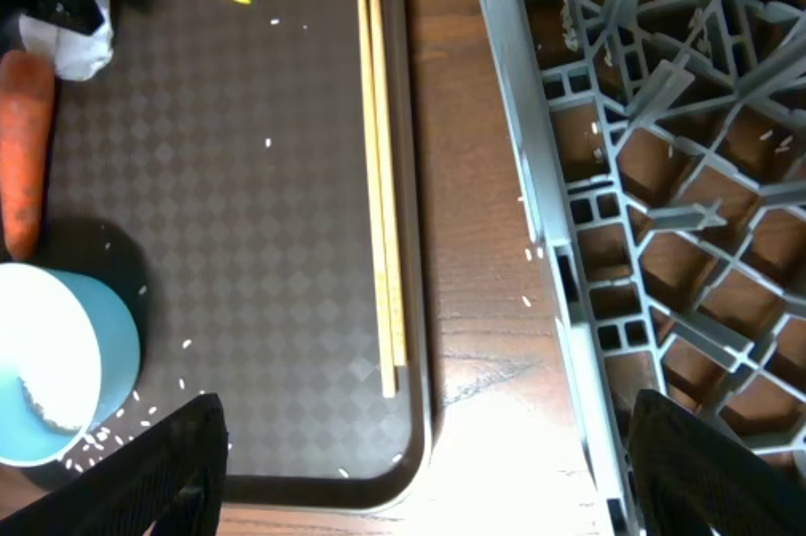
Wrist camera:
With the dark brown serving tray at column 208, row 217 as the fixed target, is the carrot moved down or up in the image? down
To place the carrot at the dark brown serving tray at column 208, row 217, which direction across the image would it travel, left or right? right
